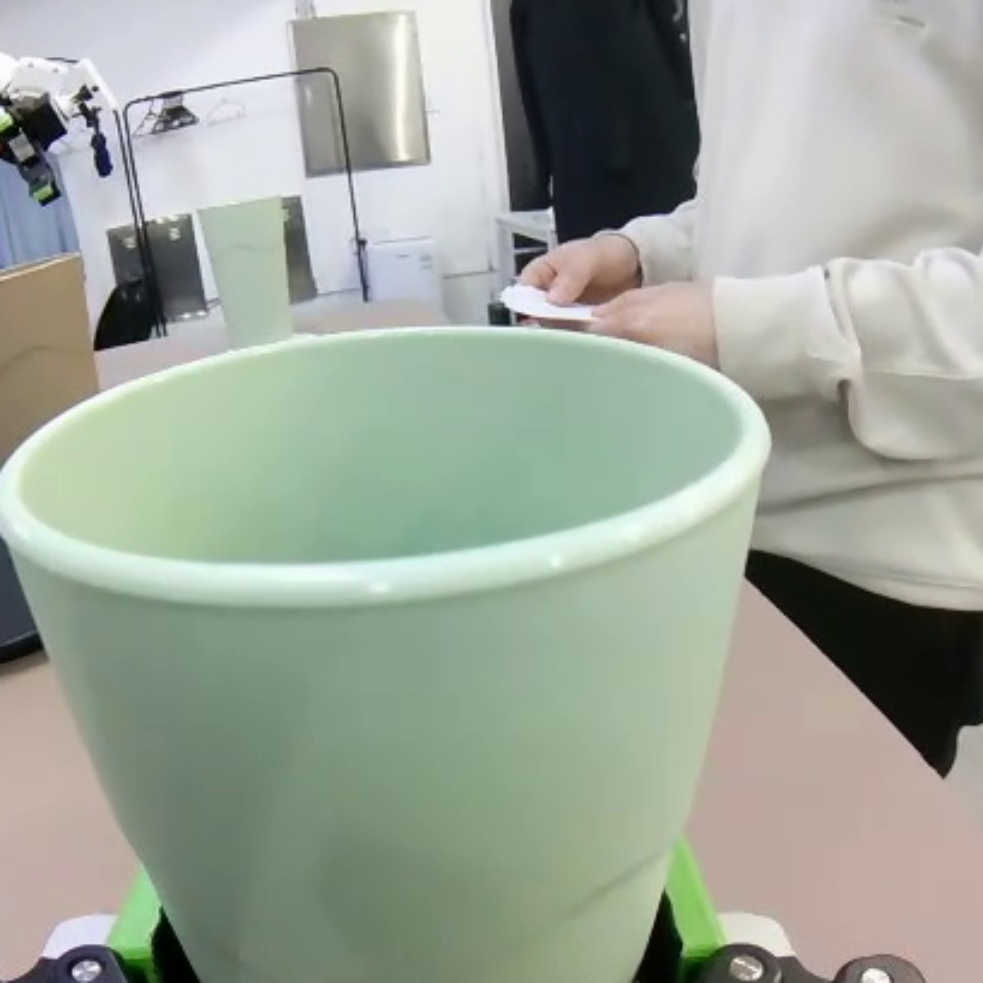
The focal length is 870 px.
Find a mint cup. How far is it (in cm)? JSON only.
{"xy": [380, 594], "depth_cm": 5.8}
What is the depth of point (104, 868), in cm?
25.6
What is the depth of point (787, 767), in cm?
26.0
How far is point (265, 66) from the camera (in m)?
3.489
